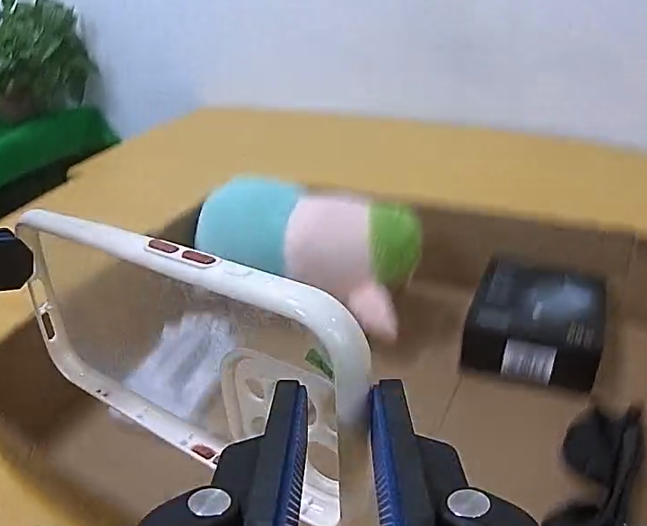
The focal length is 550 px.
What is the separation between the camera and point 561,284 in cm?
39.4

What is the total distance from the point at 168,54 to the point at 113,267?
106.2 centimetres

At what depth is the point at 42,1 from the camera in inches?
44.80

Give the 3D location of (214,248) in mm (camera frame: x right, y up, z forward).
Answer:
(-86, 12, 433)

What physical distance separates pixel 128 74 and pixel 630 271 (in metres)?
1.132

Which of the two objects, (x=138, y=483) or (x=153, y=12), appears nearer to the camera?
(x=138, y=483)

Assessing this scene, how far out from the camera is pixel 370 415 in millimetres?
126

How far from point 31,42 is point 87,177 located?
1.674 ft

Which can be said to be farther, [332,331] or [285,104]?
[285,104]

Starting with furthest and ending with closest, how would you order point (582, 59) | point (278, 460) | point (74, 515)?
point (582, 59)
point (74, 515)
point (278, 460)

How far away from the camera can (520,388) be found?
1.209ft

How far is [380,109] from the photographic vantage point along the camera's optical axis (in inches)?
37.90

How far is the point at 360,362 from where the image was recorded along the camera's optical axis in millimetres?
128

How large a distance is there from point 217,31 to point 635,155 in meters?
0.809

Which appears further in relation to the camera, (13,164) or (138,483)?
(13,164)

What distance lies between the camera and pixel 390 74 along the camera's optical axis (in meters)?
0.921

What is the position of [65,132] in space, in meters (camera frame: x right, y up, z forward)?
(-0.621, 0.308, 1.191)

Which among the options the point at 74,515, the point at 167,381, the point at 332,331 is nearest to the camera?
the point at 332,331

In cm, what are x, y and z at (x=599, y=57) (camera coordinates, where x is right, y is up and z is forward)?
(43.5, 32.2, 74.6)

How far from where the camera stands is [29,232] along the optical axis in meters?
0.184

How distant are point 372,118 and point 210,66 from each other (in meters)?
0.369

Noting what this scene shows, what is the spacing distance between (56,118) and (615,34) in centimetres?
119.3

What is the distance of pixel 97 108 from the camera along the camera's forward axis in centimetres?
126.2
